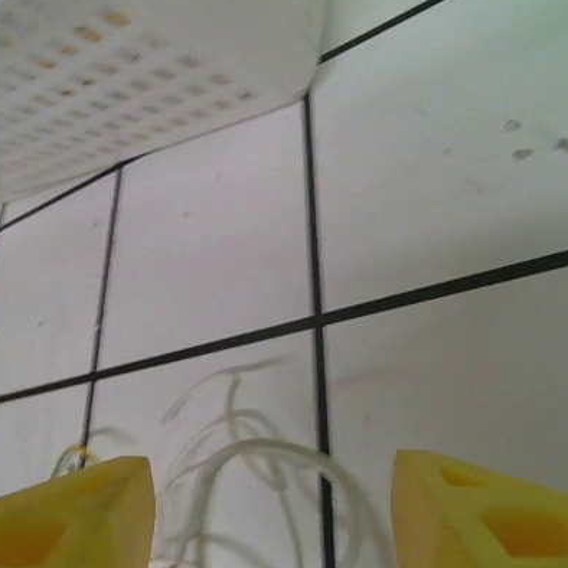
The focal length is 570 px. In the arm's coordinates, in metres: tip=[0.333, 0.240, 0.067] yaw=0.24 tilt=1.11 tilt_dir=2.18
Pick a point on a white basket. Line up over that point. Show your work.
White basket: at (108, 42)
Spot straight below the gripper: (411, 517)
Error right in the image ≈ -0.035 m
Error up in the image ≈ 0.117 m
Image right, in the arm's axes = (cos(yaw), sin(yaw)) = (cos(0.24), sin(0.24)) = (0.971, 0.238)
Image up, in the arm's axes = (-sin(yaw), cos(yaw)) = (-0.238, 0.971)
Move = error right * image right + error up * image up = -0.035 * (0.971, 0.238) + 0.117 * (-0.238, 0.971) = (-0.062, 0.105) m
Target = tip + move = (0.333, 0.240) + (-0.062, 0.105) = (0.271, 0.345) m
Distance to move = sqrt((-0.062)^2 + 0.105^2) = 0.122 m
Lined up before the move (within 0.02 m)? 0.122 >= 0.02, so no
